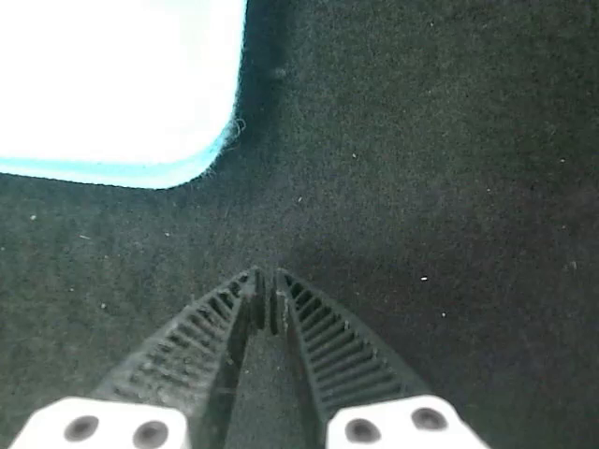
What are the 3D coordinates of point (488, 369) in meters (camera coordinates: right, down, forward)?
(0.060, 0.048, 0.140)

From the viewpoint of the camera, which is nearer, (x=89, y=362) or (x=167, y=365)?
(x=167, y=365)

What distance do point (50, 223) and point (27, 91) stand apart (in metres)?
0.047

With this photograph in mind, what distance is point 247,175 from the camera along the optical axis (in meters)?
0.147

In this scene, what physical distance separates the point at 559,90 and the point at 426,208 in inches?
2.42

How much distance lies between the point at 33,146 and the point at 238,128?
7.0cm

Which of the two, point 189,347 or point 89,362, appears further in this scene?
point 89,362

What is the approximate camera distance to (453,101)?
0.479ft

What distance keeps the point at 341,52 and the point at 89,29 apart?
0.292 feet

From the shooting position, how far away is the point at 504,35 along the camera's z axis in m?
0.148

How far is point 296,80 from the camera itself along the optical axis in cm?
14.9

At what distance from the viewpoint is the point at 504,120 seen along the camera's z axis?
14.5 cm

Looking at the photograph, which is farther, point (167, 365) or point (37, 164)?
point (37, 164)

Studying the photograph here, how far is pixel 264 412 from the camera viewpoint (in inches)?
5.67

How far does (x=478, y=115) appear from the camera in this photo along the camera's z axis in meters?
0.145

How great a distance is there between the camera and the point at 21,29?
0.490ft

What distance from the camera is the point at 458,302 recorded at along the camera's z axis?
0.464ft

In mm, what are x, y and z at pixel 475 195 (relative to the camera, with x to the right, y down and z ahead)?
(58, -10, 143)

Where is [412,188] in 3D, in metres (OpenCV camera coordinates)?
(0.036, -0.012, 0.144)

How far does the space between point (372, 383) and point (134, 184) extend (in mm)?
104
